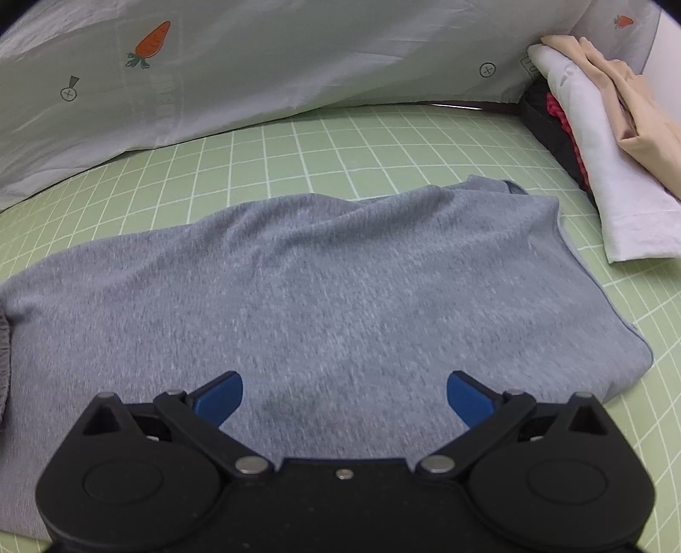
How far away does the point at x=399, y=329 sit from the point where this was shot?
Approximately 0.186 meters
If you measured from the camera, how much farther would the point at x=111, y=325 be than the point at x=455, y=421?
Approximately 0.024 meters
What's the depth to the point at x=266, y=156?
Approximately 0.305 meters
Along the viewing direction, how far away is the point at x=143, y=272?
Approximately 0.199 meters
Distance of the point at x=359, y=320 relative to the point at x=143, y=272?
Approximately 0.161 meters
